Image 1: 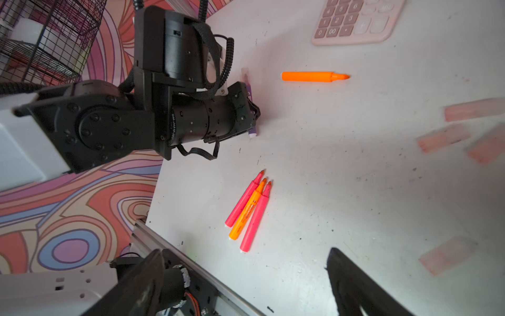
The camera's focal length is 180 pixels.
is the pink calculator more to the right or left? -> Right.
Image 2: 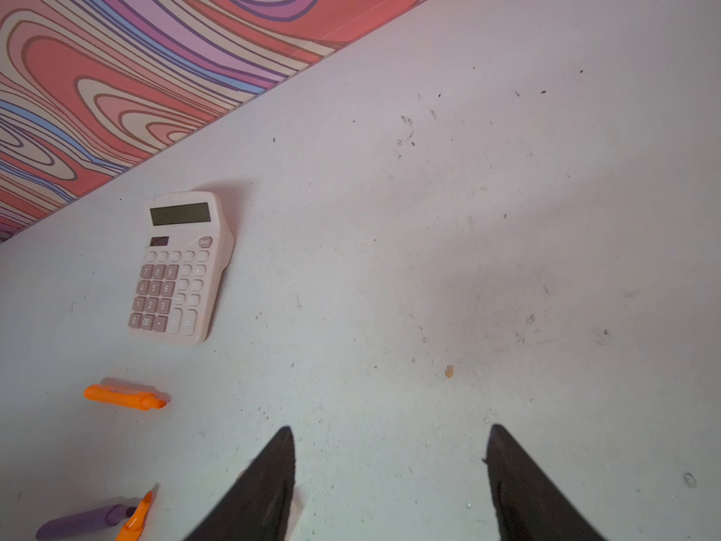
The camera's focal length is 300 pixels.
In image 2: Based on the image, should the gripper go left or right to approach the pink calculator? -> Left.
